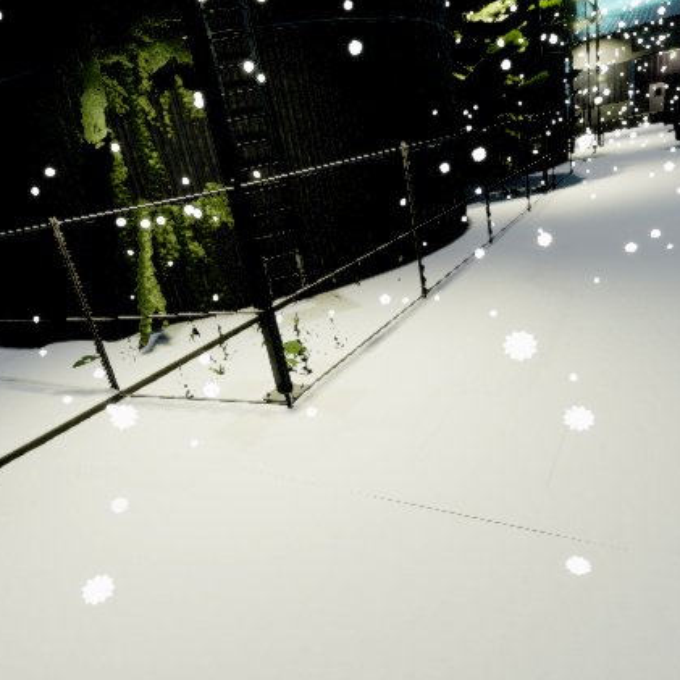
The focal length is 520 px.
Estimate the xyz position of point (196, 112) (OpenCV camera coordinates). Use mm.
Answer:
(-3128, -4915, 11156)

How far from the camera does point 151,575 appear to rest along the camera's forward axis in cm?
476

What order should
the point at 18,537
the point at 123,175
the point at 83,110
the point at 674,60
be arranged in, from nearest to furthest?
the point at 18,537 < the point at 83,110 < the point at 123,175 < the point at 674,60

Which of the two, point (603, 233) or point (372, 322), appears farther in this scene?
point (603, 233)

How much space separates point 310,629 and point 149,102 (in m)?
10.7

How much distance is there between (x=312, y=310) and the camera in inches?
467

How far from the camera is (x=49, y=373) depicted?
1063cm

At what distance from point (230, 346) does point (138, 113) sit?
536cm

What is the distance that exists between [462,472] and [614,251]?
9.10 meters

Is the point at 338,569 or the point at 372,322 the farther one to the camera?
the point at 372,322

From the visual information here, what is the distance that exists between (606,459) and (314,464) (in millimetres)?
3076

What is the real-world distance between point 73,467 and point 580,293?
9.09 m

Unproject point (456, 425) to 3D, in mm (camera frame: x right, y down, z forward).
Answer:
(1394, 1042, 6276)

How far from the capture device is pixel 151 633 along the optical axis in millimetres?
4116

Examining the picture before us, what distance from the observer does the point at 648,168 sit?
23613 mm

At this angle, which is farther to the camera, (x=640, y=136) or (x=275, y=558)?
(x=640, y=136)

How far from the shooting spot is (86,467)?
690cm

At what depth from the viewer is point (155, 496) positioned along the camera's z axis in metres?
6.01

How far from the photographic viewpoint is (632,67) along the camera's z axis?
48.6 m

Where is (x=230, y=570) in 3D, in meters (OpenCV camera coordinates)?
(-1.00, 2.10, 4.64)

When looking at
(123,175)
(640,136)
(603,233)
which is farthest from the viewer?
(640,136)

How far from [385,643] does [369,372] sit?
4.59 m

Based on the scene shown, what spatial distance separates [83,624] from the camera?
434 centimetres
